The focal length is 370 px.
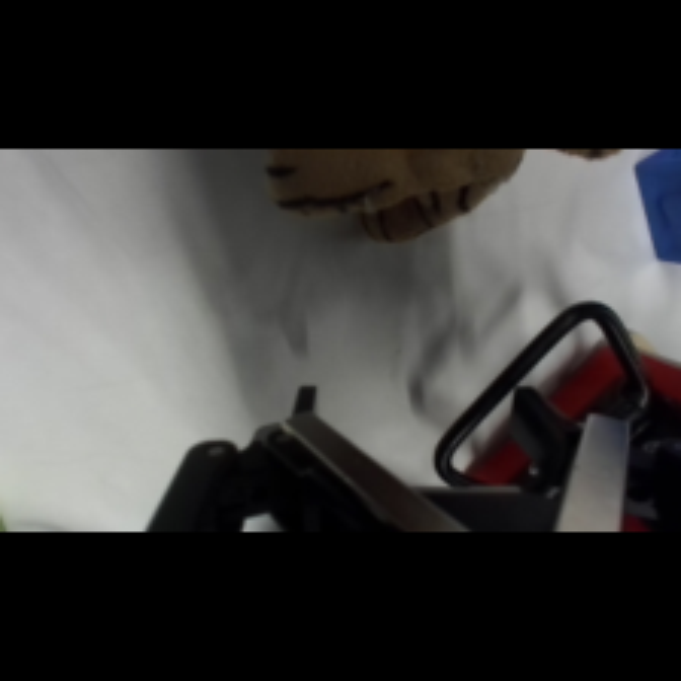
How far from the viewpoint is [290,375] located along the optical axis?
0.614 ft

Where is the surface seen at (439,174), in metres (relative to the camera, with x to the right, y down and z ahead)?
(0.026, -0.046, 0.098)

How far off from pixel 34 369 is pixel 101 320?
39 mm

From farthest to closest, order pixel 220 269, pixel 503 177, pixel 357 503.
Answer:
pixel 220 269, pixel 503 177, pixel 357 503

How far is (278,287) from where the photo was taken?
6.82 inches

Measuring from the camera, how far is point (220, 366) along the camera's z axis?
18.1 cm

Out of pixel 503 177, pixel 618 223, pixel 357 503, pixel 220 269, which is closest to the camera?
pixel 357 503

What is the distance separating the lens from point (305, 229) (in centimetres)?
16.7

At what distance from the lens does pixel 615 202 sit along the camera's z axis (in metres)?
0.184

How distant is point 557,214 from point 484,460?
0.140 meters

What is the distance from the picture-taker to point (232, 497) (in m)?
0.099

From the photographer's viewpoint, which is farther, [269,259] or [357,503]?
[269,259]

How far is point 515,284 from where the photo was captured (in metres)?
0.190

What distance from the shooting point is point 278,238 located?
0.547 feet

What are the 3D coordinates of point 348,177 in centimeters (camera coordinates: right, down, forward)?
(0.2, -4.6, 10.0)

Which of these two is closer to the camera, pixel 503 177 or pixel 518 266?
pixel 503 177

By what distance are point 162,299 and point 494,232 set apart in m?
0.160

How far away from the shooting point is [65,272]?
15.8 centimetres

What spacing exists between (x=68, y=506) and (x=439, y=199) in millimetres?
229

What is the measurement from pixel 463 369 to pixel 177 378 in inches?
5.82

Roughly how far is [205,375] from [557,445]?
0.151 metres

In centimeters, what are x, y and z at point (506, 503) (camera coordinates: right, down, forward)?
(3.8, 3.6, 8.4)
